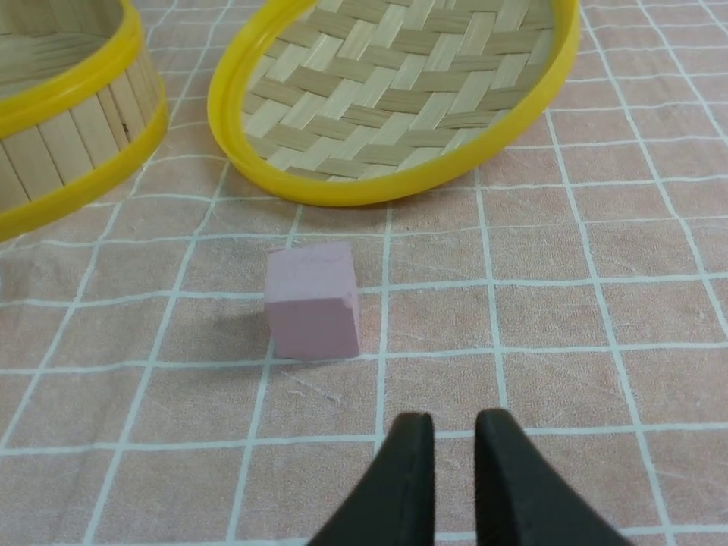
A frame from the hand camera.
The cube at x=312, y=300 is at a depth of 249 millimeters.
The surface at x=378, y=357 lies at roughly 271 millimeters from the camera.
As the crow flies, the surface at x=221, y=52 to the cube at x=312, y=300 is 291 millimeters.
